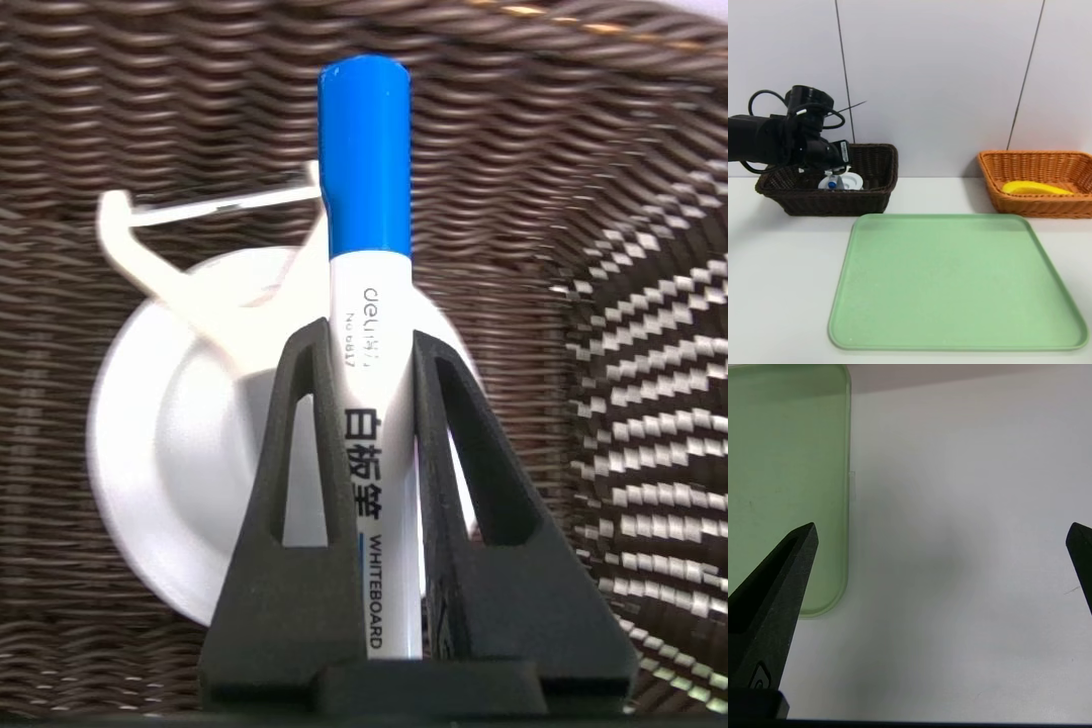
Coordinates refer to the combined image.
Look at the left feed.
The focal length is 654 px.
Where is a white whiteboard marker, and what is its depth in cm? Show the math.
Position in the image: (365, 162)
Endpoints: (336, 358), (411, 356)
Size in pixels = √((411 − 336)² + (358 − 356)²) = 75 px
True size ≈ 1.7 cm
Depth = focal length × true size ÷ size in pixels = 654 × 1.7 ÷ 75 = 14.8 cm
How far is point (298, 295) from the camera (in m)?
0.180
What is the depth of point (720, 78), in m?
0.157
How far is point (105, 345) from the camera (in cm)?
21.2
